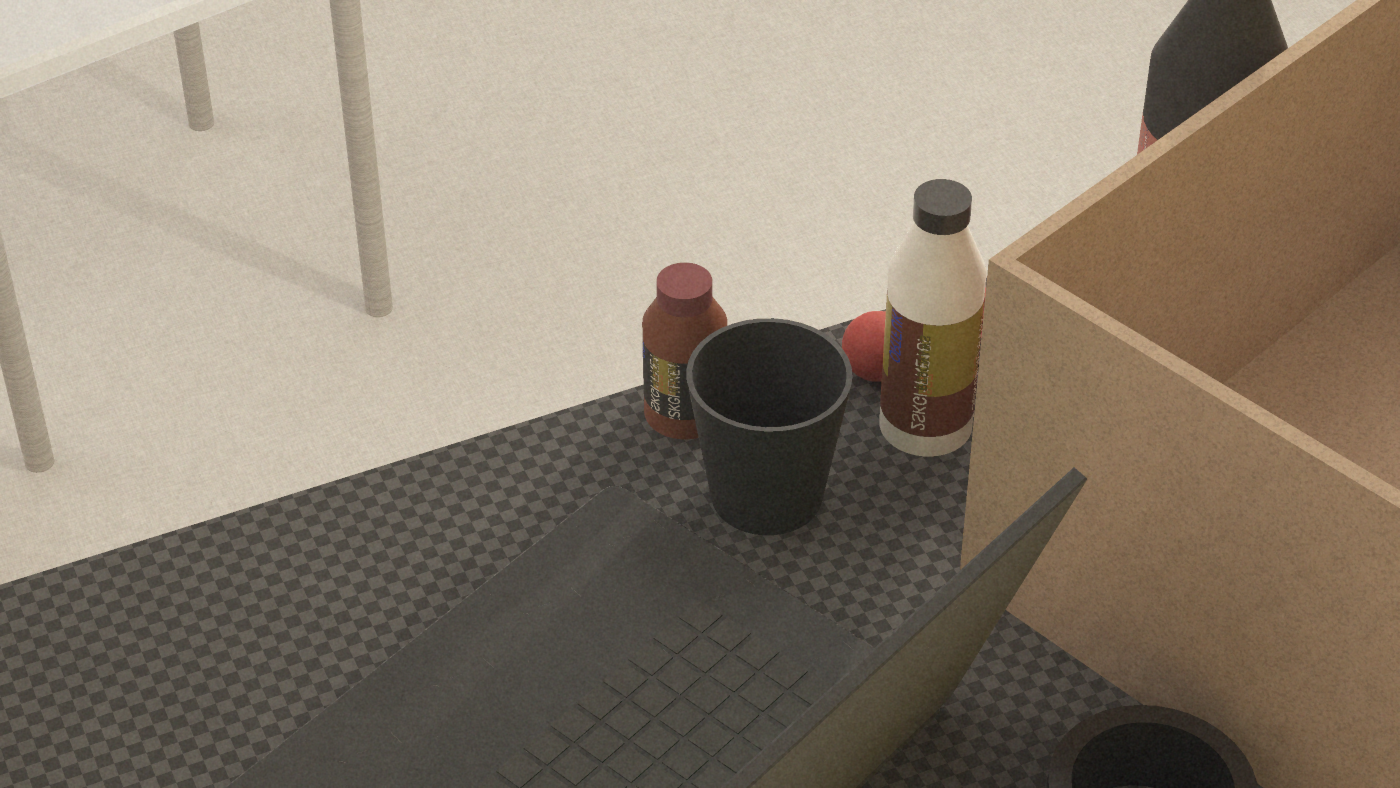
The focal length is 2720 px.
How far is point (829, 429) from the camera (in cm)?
139.9
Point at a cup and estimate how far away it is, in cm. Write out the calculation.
Pixel: (768, 393)
Endpoints: (731, 525), (783, 319)
Size in pixels = √((783 − 731)² + (525 − 319)²) = 212 px
Real size ≈ 11.3 cm
Depth = focal length × real size ÷ size in pixels = 2720 × 11.3 ÷ 212 = 145.0 cm
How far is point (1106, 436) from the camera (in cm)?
127.7
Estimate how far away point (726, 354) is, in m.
1.442
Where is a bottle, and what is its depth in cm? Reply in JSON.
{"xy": [675, 344], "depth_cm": 145.6}
